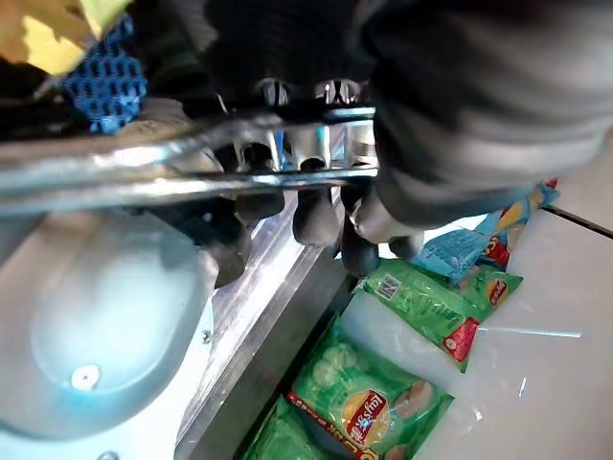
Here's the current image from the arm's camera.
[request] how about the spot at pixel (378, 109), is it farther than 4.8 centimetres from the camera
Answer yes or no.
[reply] yes
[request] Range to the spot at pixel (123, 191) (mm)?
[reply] 81 millimetres
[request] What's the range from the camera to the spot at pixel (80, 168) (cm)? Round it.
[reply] 7 centimetres
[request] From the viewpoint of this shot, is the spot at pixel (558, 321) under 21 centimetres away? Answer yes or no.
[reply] no
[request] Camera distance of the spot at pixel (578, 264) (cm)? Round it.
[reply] 44 centimetres
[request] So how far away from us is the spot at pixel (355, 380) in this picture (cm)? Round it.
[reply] 38 centimetres
